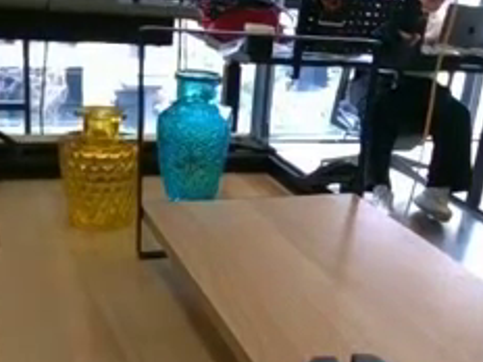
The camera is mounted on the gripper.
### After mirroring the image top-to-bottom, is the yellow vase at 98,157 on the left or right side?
Left

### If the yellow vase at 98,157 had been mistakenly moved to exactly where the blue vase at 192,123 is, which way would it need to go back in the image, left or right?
Left

